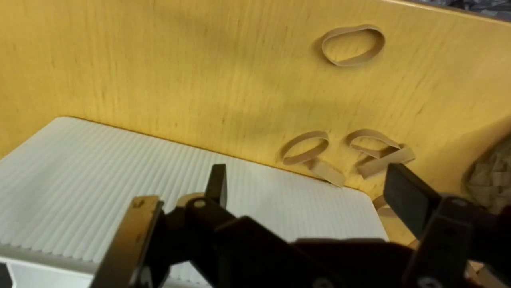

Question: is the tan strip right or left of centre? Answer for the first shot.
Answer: right

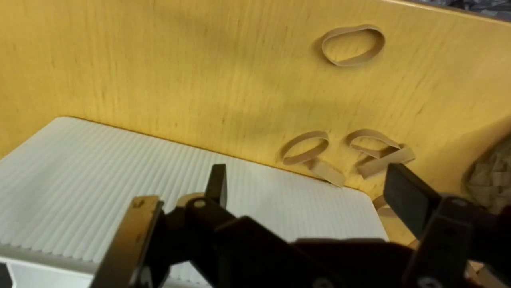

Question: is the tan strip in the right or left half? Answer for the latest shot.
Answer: right

